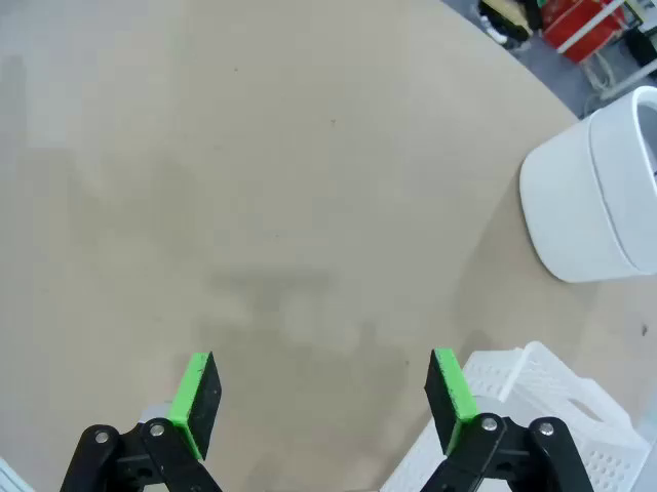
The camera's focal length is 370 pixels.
The surface at (206,81) has a depth from the camera of 10.0 inches.
Measured from the camera, the surface at (275,363) is 9.4 inches away.
The surface at (370,257) has a depth from the camera of 10.2 inches.
From the surface at (275,363) to the surface at (311,216) it is 4.0 inches.
The camera sees the surface at (311,216) at a depth of 10.0 inches.
